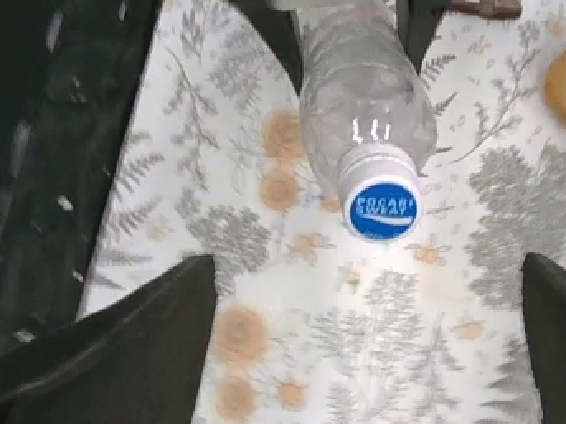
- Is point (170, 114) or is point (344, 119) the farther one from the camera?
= point (170, 114)
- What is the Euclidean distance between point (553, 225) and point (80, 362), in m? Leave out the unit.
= 0.430
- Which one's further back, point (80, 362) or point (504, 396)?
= point (504, 396)
